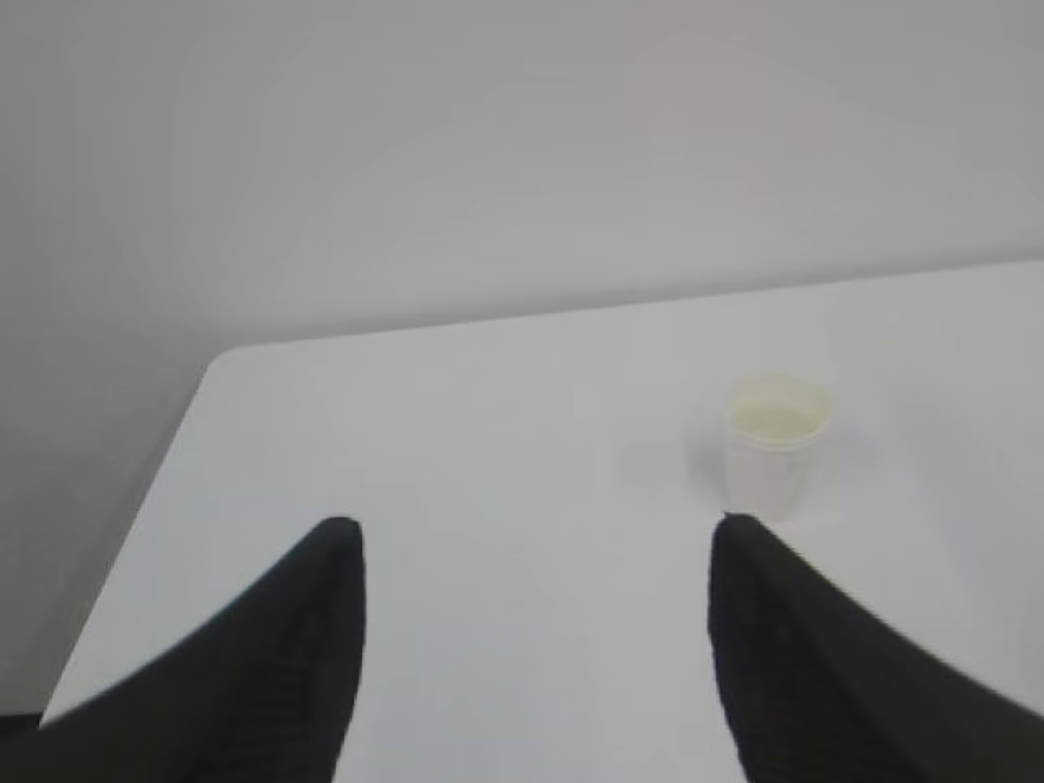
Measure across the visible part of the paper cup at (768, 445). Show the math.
Actual span ≈ 5.6 cm
Edge pixels: (729, 434), (816, 460)
Span in pixels = √((816 − 729)² + (460 − 434)²) = 91 px
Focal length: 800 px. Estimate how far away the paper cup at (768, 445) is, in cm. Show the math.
Depth = focal length × actual span / span in pixels = 800 × 5.6 / 91 = 49.2 cm
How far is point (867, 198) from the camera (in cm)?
73.1
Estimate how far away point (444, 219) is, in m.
0.73
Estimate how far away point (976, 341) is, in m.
0.66
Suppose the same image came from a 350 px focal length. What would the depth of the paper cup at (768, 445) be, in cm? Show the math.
Depth = focal length × actual span / span in pixels = 350 × 5.6 / 91 = 21.5 cm
